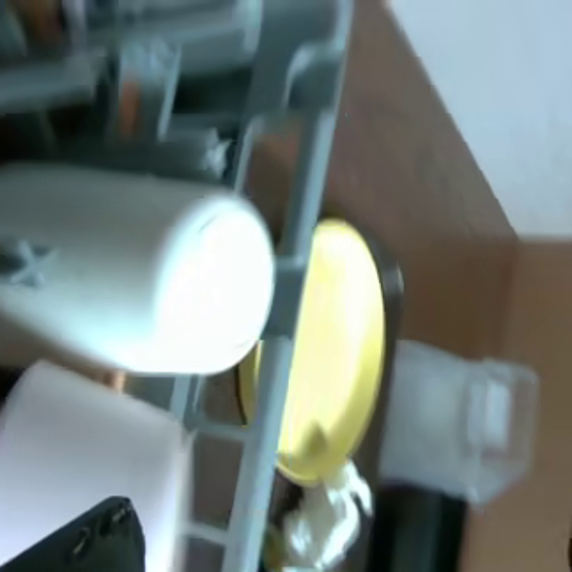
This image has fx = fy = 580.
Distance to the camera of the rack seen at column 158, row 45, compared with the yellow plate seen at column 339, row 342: closer.
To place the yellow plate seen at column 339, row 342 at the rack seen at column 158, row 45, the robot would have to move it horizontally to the left in the image.
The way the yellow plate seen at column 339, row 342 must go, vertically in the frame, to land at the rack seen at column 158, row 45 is up.
